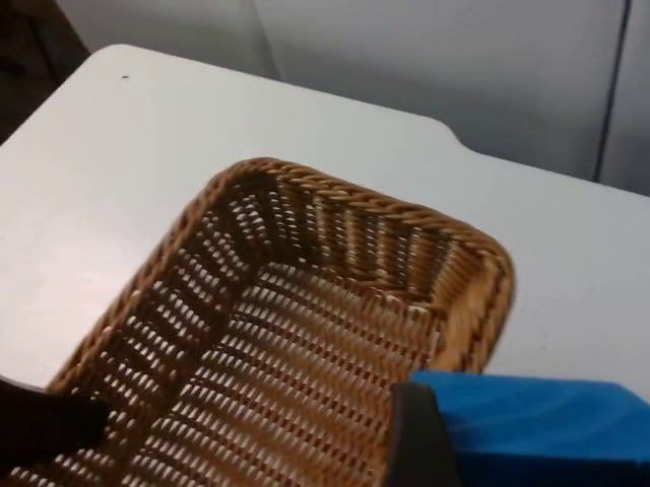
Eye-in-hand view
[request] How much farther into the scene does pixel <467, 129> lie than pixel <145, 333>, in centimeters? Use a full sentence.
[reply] The depth gap between pixel <145, 333> and the farther pixel <467, 129> is 30.8cm.
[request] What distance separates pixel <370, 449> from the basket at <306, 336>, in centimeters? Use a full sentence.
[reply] Measured in 3D, the distance from pixel <370, 449> to the basket at <306, 336> is 9.7cm.
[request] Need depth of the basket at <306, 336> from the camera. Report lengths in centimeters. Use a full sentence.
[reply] The z-distance from the camera to the basket at <306, 336> is 45.6cm.
